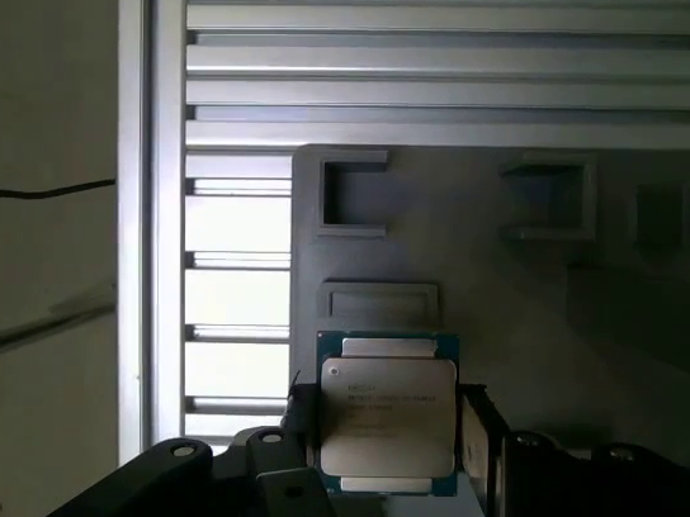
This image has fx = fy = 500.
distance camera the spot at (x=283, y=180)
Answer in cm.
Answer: 27 cm or so.
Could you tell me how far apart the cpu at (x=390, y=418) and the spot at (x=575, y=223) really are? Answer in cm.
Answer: About 13 cm.
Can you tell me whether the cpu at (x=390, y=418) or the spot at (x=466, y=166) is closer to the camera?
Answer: Should be the cpu at (x=390, y=418).
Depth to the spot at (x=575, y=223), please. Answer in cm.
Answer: It's about 23 cm away.
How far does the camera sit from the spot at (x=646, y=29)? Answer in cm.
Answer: Approximately 26 cm.
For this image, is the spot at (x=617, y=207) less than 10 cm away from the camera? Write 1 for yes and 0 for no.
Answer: 0
